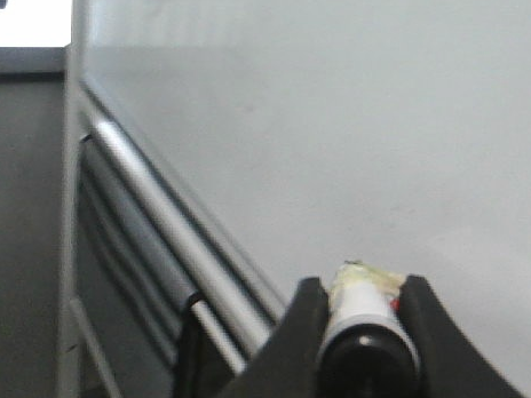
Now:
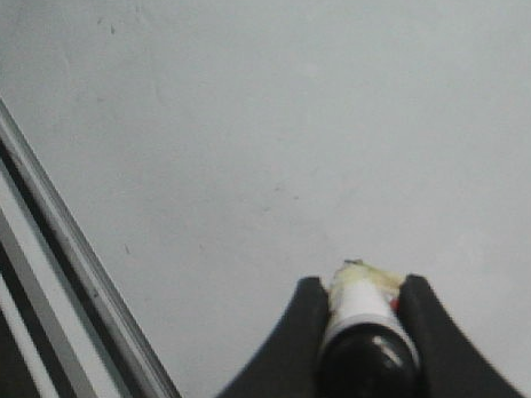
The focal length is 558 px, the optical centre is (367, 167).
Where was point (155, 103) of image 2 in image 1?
[293, 154]
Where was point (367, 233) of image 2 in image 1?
[481, 224]
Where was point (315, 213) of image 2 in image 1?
[435, 216]
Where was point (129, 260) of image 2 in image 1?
hidden
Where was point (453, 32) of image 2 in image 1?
[505, 34]
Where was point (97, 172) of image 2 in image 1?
[268, 218]
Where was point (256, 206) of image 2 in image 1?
[389, 220]
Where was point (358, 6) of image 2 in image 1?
[423, 33]
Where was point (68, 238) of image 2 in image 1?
[261, 275]
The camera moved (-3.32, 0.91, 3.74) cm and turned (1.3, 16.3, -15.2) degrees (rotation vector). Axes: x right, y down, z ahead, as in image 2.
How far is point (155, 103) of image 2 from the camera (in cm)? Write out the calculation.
Same point in image 1: (293, 154)
Lens distortion: small
Corrected for the turn = (293, 154) rotated by (-1.3, -16.3, 15.2) degrees = (127, 123)
Disparity in x = 127 - 155 = -28 px
Pixels from centre = 127 - 367 = -240 px
Depth = (focal length * move right - pixels from centre * move ahead) / disparity = (558 * (-3.32) - (-240) * 3.74) / (-28) = (-1852.56 - (-897.6)) / (-28) = -954.96 / (-28) = 34.1 cm
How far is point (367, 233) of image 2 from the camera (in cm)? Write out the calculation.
Same point in image 1: (481, 224)
Lens distortion: small
Corrected for the turn = (481, 224) rotated by (-1.3, -16.3, 15.2) degrees = (302, 243)
Disparity in x = 302 - 367 = -65 px
Pixels from centre = 302 - 367 = -65 px
Depth = (focal length * move right - pixels from centre * move ahead) / disparity = (558 * (-3.32) - (-65) * 3.74) / (-65) = (-1852.56 - (-243.1)) / (-65) = -1609.46 / (-65) = 24.8 cm
